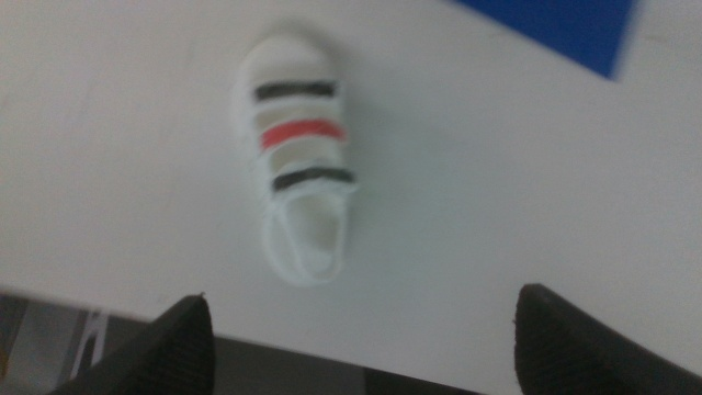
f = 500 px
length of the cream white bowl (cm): not visible
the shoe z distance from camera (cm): 22.8
